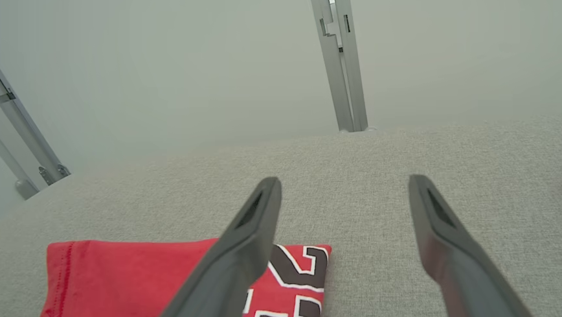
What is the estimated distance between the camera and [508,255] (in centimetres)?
20.7

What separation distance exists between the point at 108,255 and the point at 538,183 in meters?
0.369

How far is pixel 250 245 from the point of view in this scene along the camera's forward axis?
0.086m

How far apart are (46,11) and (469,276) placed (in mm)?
1097

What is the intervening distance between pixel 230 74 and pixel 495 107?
0.624 metres

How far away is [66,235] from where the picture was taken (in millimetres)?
425

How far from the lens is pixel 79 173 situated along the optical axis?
65.7 cm

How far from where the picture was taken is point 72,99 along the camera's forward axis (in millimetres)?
1016

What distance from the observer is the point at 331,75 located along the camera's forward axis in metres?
0.734

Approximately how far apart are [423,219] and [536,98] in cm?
73.1

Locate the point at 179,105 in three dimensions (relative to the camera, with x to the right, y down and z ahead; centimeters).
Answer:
(-26.6, -14.3, 91.0)

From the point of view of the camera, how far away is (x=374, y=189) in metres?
0.316

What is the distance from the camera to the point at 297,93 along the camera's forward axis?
2.570 feet

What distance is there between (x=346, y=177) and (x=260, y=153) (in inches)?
6.56

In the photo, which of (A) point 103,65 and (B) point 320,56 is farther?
(A) point 103,65

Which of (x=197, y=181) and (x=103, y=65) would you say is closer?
(x=197, y=181)

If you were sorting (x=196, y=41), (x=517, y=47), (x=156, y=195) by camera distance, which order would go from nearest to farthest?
(x=156, y=195) → (x=517, y=47) → (x=196, y=41)

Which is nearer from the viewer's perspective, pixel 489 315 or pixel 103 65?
pixel 489 315

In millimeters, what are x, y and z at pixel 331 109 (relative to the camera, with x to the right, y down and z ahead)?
(124, -121, 774)

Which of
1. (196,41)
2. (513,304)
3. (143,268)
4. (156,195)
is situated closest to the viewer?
(513,304)

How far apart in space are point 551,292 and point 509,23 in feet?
1.919

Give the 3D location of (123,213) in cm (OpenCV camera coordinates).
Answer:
(-19.2, 6.8, 42.9)

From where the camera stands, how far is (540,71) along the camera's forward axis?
572 millimetres
